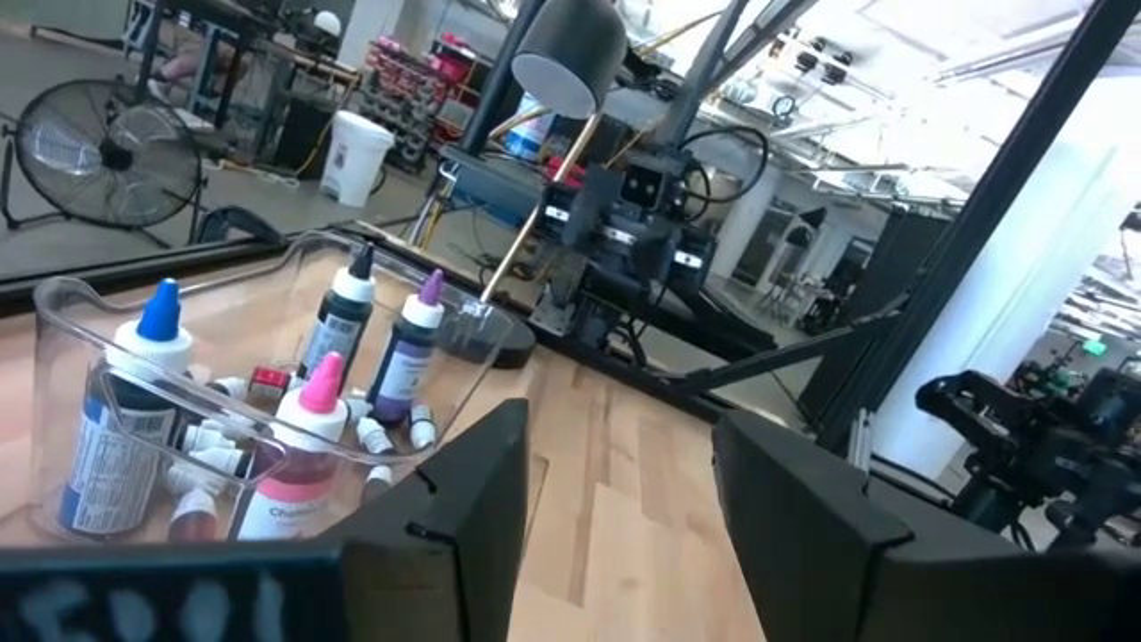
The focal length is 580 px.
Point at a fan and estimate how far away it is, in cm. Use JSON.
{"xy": [104, 150], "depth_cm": 185.9}
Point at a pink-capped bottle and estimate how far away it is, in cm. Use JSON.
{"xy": [287, 507], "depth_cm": 25.2}
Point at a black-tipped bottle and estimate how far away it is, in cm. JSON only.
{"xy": [346, 304], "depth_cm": 36.7}
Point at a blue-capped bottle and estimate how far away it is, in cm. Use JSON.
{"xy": [104, 500], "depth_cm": 22.8}
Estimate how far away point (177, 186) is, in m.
2.07
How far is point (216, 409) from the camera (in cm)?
23.3
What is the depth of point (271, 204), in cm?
282.7
